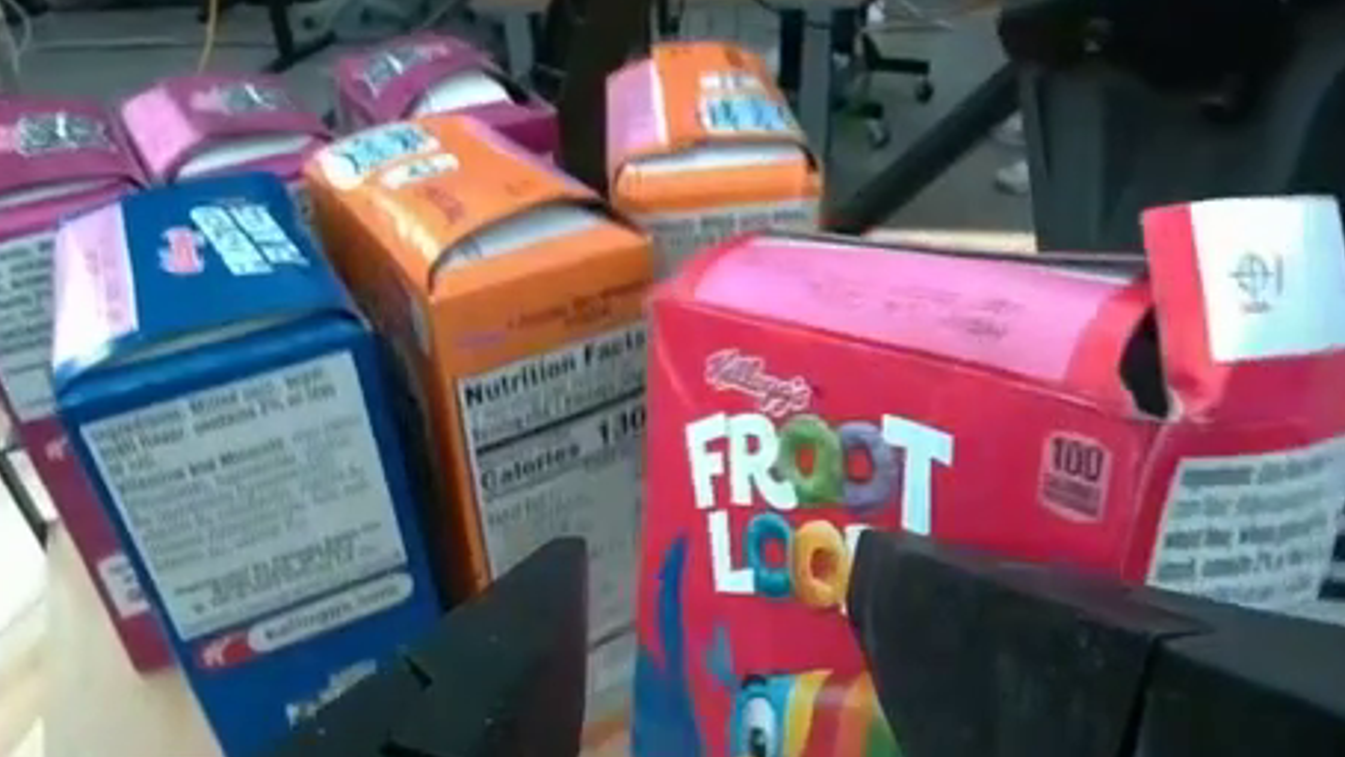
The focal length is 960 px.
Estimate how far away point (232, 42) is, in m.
3.613
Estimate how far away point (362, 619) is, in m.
0.165
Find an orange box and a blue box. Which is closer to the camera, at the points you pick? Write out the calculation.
Orange box: pixel (713, 167), depth ≈ 17.4 cm
Blue box: pixel (220, 374), depth ≈ 13.5 cm
Depths: 13.5 < 17.4
Answer: blue box
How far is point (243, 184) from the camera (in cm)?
18.0
